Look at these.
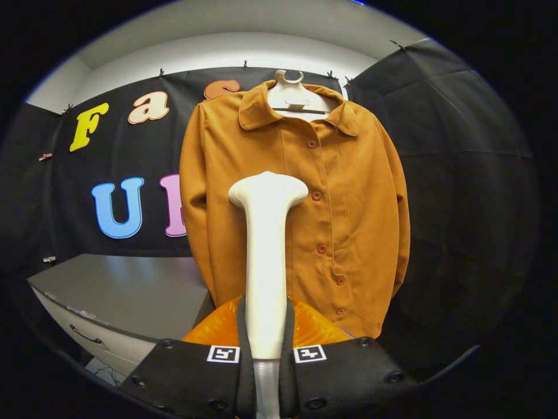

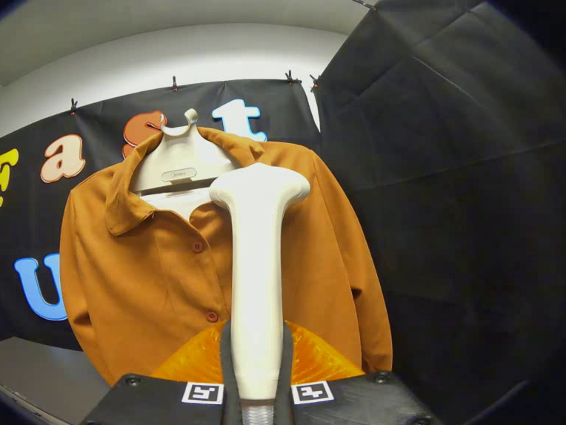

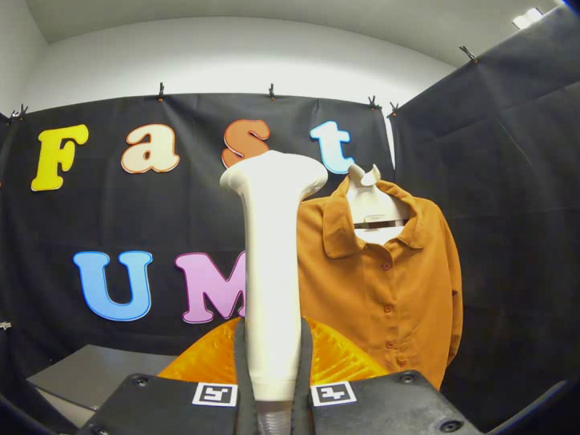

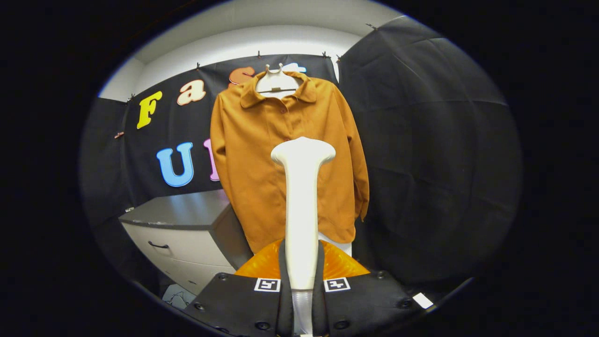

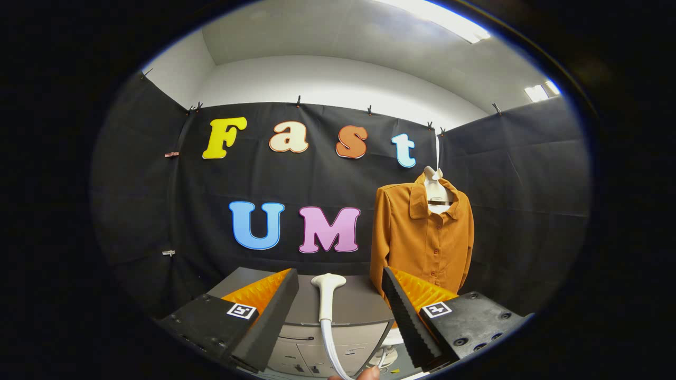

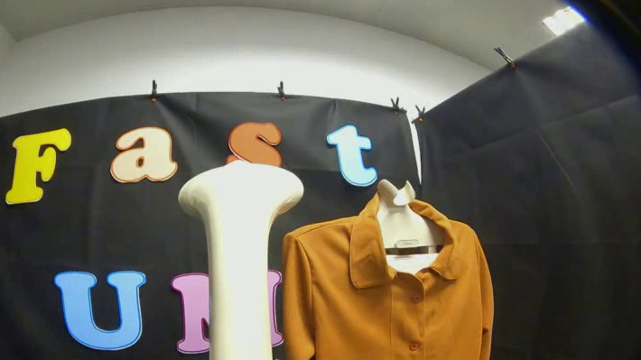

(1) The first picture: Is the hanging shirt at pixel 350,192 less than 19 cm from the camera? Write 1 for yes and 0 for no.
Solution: 0
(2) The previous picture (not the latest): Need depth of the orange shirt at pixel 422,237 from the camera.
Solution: 49.9 cm.
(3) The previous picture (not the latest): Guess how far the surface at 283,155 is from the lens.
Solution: 95.2 cm.
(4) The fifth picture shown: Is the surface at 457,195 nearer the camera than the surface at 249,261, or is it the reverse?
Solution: The surface at 457,195.
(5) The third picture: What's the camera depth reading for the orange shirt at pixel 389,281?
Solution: 47.4 cm.
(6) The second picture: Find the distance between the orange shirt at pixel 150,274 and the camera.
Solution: 26.2 cm.
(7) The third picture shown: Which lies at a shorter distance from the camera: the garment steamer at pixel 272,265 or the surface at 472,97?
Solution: The garment steamer at pixel 272,265.
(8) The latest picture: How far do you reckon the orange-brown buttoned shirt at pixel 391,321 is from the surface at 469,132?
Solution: 98.6 cm.
